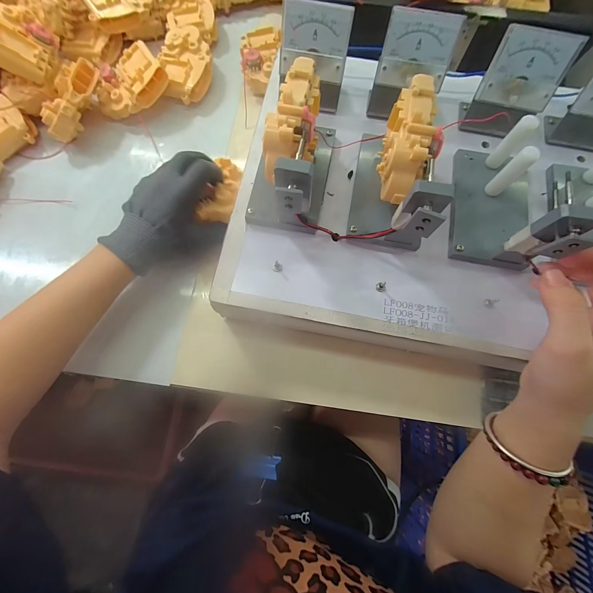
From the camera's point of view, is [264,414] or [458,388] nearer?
[458,388]

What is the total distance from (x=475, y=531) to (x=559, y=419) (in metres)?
0.148

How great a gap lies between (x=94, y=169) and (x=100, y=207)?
2.25 inches

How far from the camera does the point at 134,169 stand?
384mm

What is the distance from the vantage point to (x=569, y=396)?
18.8cm

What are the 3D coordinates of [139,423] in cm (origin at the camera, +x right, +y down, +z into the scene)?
(-22.9, 18.5, 41.4)

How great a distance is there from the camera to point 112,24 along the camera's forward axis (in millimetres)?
388

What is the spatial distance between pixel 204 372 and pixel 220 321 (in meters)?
0.059

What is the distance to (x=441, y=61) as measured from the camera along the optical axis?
0.269 metres

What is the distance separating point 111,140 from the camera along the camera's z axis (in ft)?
1.259

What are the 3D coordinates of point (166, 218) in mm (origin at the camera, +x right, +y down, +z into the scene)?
(-133, -79, 290)

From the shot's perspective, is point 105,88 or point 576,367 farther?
point 105,88

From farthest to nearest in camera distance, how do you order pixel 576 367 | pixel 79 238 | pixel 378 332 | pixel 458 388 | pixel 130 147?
1. pixel 130 147
2. pixel 79 238
3. pixel 458 388
4. pixel 378 332
5. pixel 576 367

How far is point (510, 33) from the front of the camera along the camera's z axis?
9.74 inches

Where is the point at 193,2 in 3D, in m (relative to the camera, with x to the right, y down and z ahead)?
(-0.150, -0.428, 0.412)

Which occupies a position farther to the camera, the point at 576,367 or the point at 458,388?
the point at 458,388

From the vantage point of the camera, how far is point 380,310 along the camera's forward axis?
0.844ft

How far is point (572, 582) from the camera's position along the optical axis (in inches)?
30.12

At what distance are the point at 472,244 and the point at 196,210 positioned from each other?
277 mm

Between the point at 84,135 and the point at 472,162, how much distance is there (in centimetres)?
48.0

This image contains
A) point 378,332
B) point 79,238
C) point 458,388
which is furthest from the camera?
point 79,238

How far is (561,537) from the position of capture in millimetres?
744

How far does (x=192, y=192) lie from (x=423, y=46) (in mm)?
261
